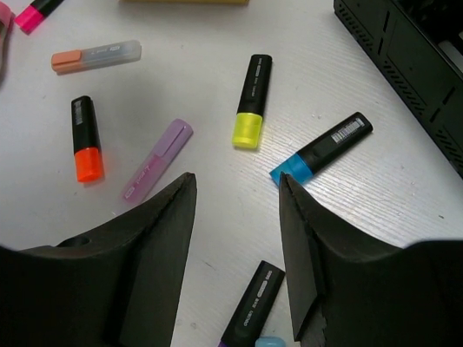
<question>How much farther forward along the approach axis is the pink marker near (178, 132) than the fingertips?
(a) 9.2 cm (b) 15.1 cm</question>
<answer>(b)</answer>
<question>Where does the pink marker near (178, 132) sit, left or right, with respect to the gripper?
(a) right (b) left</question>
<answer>(b)</answer>
